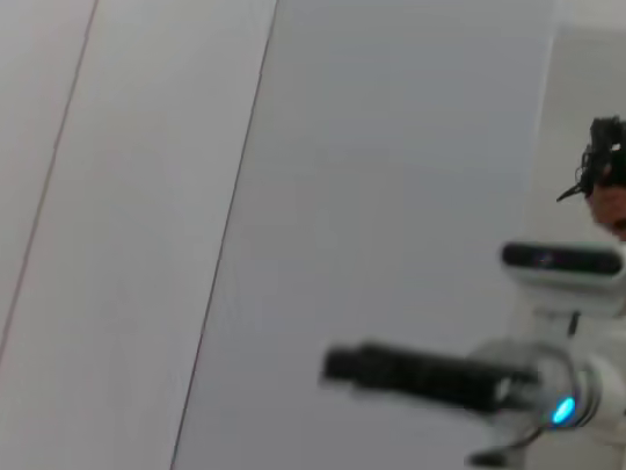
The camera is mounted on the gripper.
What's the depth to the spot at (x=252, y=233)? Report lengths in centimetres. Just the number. 100.4
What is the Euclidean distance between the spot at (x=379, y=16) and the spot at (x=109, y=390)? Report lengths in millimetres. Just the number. 637
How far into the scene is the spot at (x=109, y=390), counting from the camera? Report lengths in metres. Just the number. 0.787
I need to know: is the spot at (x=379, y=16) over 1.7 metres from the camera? nope
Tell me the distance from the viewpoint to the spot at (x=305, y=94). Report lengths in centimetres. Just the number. 102.9
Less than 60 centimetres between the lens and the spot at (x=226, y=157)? nope
